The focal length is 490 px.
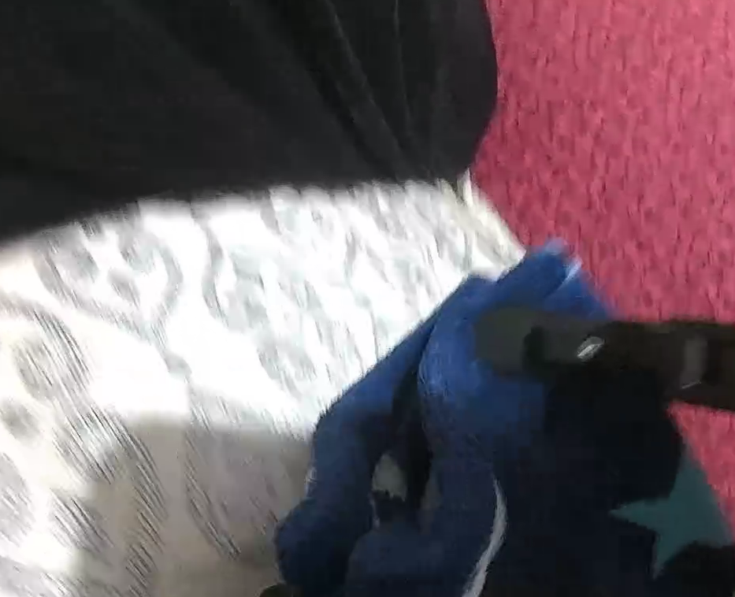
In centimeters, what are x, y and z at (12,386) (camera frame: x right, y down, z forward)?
(-9.7, 1.7, 10.5)

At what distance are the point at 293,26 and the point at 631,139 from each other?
1.016ft

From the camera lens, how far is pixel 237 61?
0.647 feet

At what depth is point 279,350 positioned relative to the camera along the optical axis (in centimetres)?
18.6

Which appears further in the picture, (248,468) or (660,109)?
(660,109)

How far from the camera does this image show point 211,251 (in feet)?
0.667

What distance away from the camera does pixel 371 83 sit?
0.283 m

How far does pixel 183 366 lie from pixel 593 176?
383 mm

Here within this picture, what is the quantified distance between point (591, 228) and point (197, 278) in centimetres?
34.8

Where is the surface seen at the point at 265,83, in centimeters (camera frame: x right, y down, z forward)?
(-4.9, -10.8, 21.8)

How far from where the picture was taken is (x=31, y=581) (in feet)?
0.246

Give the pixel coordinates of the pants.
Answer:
[505, 465]

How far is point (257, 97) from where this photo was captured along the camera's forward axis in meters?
0.220

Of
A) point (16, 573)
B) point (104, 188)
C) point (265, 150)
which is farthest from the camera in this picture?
point (265, 150)

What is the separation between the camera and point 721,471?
0.351 meters

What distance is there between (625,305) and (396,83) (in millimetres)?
272

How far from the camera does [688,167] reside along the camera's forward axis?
0.348m

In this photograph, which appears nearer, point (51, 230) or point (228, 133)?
point (51, 230)
